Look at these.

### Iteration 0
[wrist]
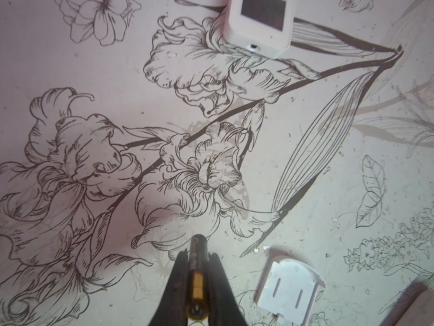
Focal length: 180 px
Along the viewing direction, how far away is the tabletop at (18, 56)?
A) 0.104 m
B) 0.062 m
A)


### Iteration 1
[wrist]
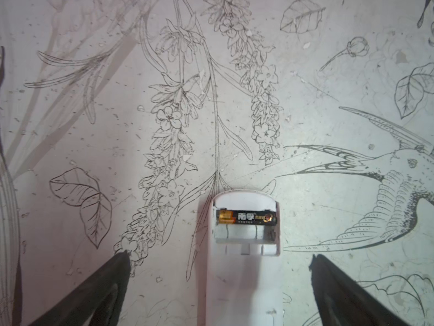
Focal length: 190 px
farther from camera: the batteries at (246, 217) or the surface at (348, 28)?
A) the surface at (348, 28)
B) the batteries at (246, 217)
A)

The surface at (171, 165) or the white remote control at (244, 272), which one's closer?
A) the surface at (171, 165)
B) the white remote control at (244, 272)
B)

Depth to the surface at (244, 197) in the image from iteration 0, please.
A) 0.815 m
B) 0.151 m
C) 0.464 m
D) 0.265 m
B)

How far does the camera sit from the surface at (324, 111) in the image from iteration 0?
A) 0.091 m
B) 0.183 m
B)


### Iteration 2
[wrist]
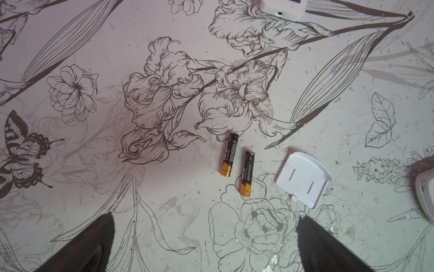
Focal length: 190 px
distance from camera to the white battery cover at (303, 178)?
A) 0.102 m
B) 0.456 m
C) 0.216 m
C)

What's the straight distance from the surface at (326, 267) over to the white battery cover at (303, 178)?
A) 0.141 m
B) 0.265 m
A)

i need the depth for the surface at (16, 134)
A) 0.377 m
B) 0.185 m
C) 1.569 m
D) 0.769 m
B)

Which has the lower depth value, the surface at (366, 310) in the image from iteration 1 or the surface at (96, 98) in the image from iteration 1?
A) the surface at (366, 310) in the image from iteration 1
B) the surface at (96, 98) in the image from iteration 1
A)

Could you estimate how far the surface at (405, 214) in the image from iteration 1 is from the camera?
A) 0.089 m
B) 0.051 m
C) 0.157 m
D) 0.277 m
C)

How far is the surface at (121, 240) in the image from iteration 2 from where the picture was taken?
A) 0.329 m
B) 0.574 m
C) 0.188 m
C)

